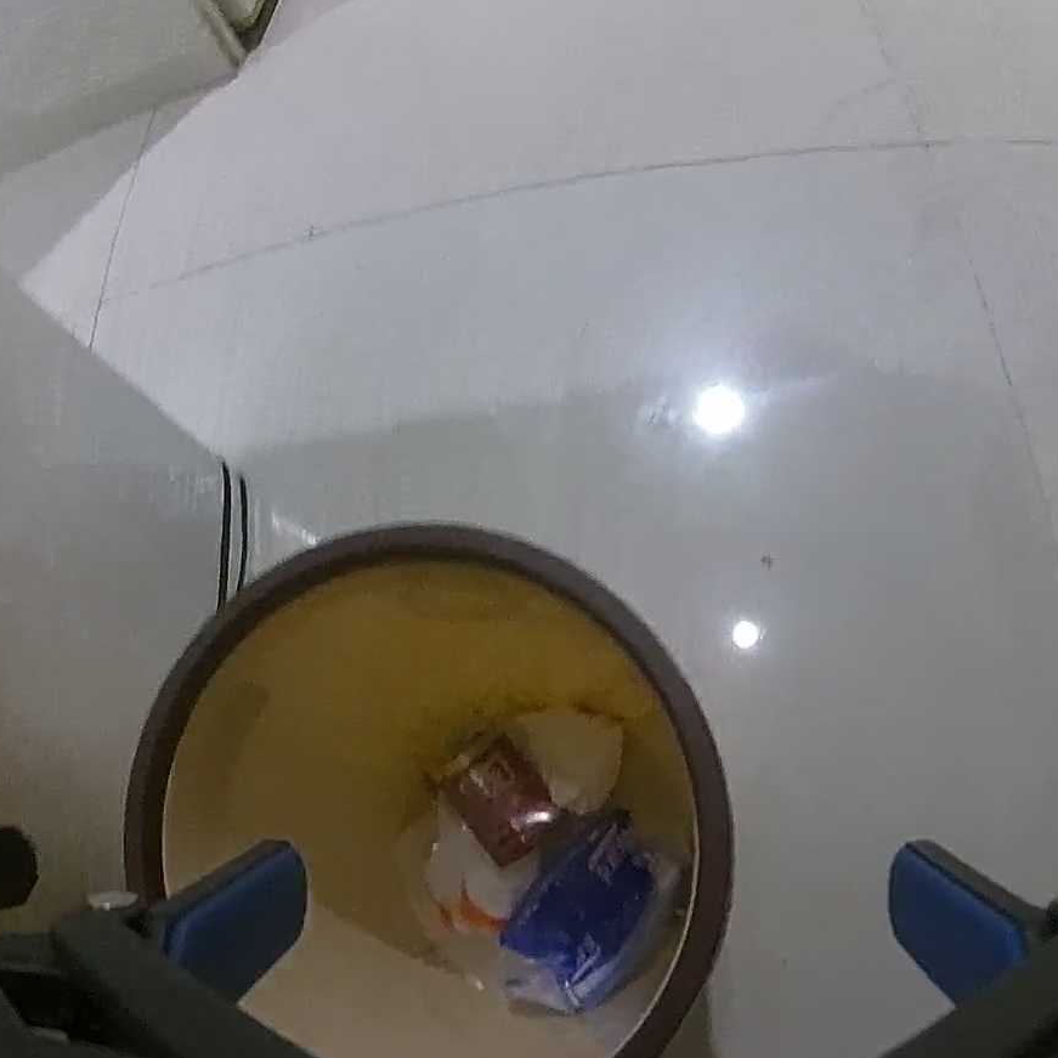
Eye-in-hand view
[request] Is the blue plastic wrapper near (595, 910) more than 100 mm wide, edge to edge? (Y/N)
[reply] N
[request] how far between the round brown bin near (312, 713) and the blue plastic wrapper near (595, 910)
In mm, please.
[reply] 209
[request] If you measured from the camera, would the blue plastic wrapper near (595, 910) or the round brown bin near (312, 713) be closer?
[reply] round brown bin
